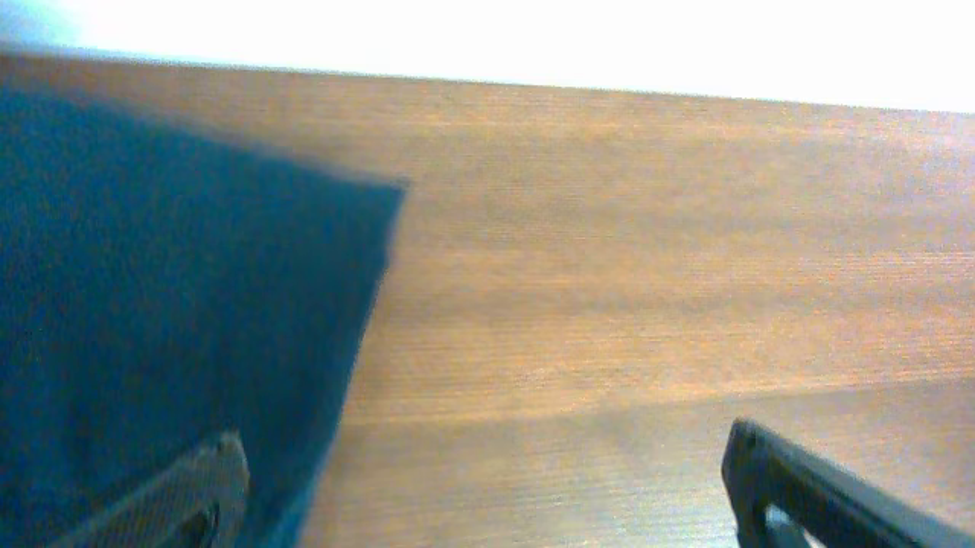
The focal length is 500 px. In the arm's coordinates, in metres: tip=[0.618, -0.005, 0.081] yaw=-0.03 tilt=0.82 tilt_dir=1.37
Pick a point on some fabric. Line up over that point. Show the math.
Fabric: pixel (194, 250)
Spot straight below the gripper: (444, 451)
Offset right in the picture ≈ -0.093 m
Offset up in the picture ≈ 0.066 m
Picture right, in the arm's axes = (cos(yaw), sin(yaw)) = (cos(-0.03), sin(-0.03)) = (1.000, -0.030)
Picture up, in the arm's axes = (-sin(yaw), cos(yaw)) = (0.030, 1.000)
Move = offset right × picture right + offset up × picture up = -0.093 × (1.000, -0.030) + 0.066 × (0.030, 1.000) = (-0.091, 0.069) m
Goal = tip + move = (0.618, -0.005) + (-0.091, 0.069) = (0.527, 0.064) m
Length of the move = √((-0.091)² + 0.069²) = 0.114 m
Lined up before moving (within 0.02 m)? 0.114 ≥ 0.02, so no
